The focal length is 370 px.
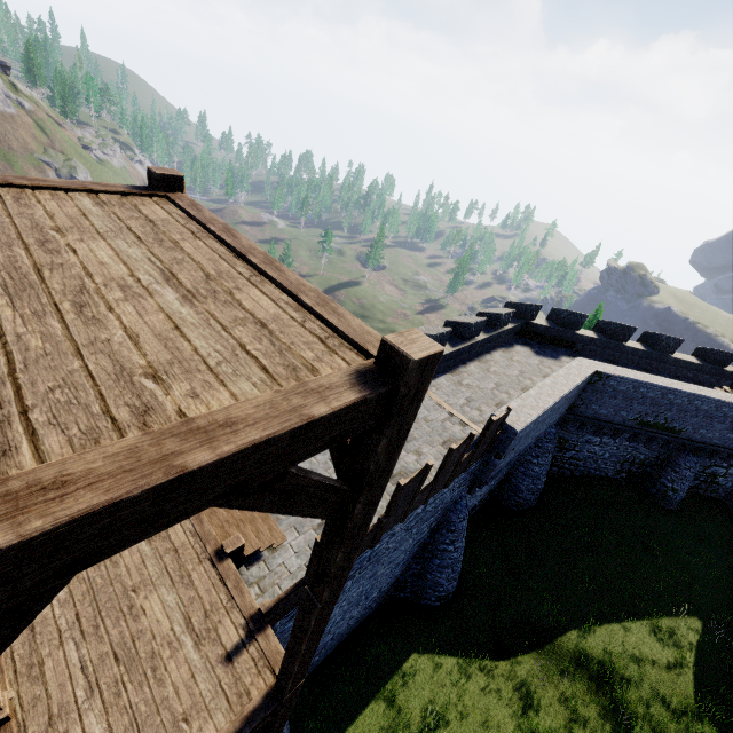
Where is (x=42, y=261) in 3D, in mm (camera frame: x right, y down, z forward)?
(-2131, -690, 2414)

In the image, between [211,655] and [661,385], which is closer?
[211,655]

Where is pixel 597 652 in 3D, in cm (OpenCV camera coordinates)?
(872, 1079, 1384)

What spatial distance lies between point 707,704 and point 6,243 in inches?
842

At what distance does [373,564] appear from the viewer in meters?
10.1

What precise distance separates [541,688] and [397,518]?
10.5 m

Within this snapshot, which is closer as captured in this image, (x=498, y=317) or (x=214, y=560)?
(x=214, y=560)

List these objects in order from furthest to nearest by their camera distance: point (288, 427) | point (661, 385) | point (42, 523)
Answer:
point (661, 385) → point (288, 427) → point (42, 523)

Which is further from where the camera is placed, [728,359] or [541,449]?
[728,359]

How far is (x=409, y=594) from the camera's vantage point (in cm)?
1496

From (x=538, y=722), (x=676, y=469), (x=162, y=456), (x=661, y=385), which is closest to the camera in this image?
(x=162, y=456)

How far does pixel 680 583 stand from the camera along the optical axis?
1670 centimetres

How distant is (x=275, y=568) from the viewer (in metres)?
7.43

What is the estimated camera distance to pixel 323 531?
127 inches

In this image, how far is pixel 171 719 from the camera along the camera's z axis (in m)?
4.89

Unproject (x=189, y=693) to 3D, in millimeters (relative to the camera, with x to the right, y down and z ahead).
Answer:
(-2482, 4586, 5141)

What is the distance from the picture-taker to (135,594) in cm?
593

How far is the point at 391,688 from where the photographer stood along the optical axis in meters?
12.4

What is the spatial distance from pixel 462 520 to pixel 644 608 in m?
9.61

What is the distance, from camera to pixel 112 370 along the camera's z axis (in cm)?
176

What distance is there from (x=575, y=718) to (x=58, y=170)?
355ft

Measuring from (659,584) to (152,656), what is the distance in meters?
20.5

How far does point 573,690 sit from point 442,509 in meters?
8.07
